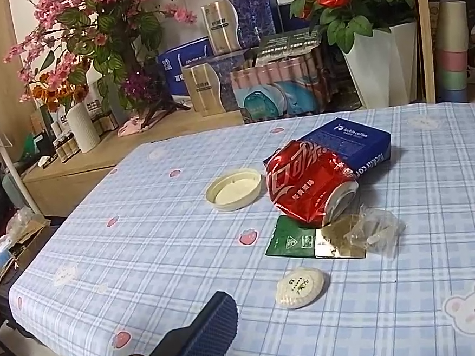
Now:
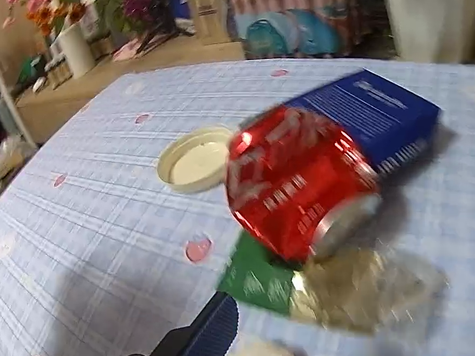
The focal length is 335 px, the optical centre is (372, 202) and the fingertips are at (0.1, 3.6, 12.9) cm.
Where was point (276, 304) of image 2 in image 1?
[307, 249]
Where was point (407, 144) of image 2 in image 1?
[372, 158]
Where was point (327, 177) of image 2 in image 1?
[327, 178]
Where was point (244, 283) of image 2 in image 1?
[285, 243]
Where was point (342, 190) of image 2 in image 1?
[336, 183]
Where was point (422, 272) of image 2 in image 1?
[390, 222]
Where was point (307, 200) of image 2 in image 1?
[317, 191]
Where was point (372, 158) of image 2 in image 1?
[352, 167]
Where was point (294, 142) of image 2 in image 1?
[305, 161]
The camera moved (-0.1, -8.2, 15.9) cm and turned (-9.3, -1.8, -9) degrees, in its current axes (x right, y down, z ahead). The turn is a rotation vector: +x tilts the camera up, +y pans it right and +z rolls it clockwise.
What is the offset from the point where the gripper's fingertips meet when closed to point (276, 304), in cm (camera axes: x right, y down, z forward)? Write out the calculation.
Match in image 1: (307, 249)
Lens distortion: small
With the camera's turn undone = (307, 249) rotated by (9.3, 1.8, 9) degrees = (316, 185)
Parallax in y = 185 - 304 = -119 px
Pixels from centre = 185 - 202 = -17 px
Depth = (focal length × move down - pixels from centre × move ahead) / parallax = (335 × (-8.2) - (-17) × 15.9) / (-119) = (-2747 - (-270.3)) / (-119) = -2476.7 / (-119) = 20.8 cm
Right of the camera ≈ -6.3 cm
Down from the camera ≈ 6.8 cm
Offset = (right, down, depth) - fingertips = (-6.3, 6.8, 20.8) - (0.1, 3.6, 12.9) = (-6.4, 3.2, 7.9) cm
Is that point where the fingertips would close? no
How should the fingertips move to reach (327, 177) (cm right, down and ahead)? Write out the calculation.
Match in image 1: (327, 178)
Lens distortion: small
With the camera's turn undone = (327, 178) rotated by (9.3, 1.8, 9) degrees = (345, 116)
Parallax in y = 116 - 177 = -61 px
Pixels from centre = 116 - 202 = -86 px
Depth = (focal length × move down - pixels from centre × move ahead) / parallax = (335 × (-8.2) - (-86) × 15.9) / (-61) = (-2747 - (-1367.4)) / (-61) = -1379.6 / (-61) = 22.6 cm
Right of the camera = (x - centre x) × depth / focal length = (327 - 372) × 22.6 / 335 = -3.0 cm
Down from the camera = (y - centre y) × depth / focal length = (177 - 202) × 22.6 / 335 = -1.7 cm
Offset = (right, down, depth) - fingertips = (-3.0, -1.7, 22.6) - (0.1, 3.6, 12.9) = (-3.1, -5.3, 9.7) cm
Is that point where the fingertips would close? no
